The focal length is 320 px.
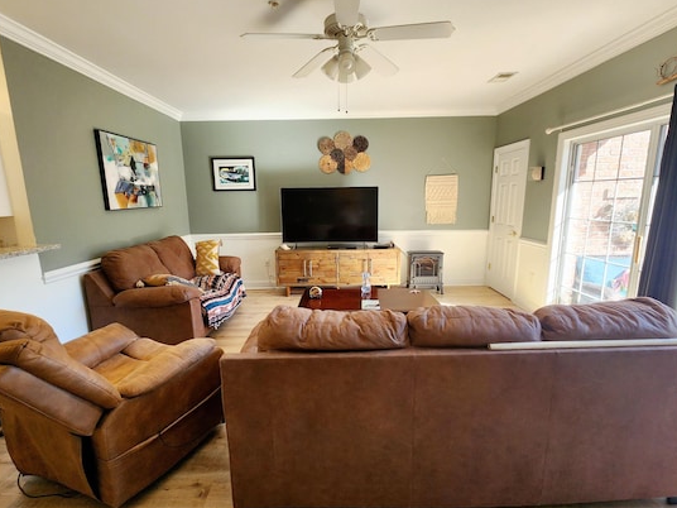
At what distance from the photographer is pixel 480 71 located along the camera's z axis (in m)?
3.12

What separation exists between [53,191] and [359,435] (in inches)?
112

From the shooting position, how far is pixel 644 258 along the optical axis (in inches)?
88.7

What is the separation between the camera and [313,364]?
1185mm

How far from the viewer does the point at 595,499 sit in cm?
136

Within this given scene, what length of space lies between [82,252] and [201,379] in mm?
1929

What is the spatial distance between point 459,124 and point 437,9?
9.05ft

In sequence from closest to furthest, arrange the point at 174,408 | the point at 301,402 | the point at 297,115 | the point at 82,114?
the point at 301,402 < the point at 174,408 < the point at 82,114 < the point at 297,115

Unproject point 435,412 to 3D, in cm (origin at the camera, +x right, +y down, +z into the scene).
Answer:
(37, 62, 124)

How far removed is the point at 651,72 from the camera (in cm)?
236

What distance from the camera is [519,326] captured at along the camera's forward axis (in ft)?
4.12

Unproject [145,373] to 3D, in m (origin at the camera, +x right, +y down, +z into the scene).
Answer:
(-0.89, 0.55, 1.43)

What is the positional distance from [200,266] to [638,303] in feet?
12.6

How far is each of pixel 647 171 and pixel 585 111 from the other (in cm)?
83

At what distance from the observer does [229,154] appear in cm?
452

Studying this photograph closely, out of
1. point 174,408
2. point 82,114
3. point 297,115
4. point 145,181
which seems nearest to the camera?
point 174,408

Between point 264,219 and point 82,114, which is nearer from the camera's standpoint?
point 82,114

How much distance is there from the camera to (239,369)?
118 cm

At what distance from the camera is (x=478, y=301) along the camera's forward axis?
4.25 m

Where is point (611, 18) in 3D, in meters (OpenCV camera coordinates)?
(1.85, -1.59, 2.21)

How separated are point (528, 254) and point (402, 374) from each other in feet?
10.9

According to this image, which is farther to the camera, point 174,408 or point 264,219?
point 264,219

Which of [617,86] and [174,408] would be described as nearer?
[174,408]
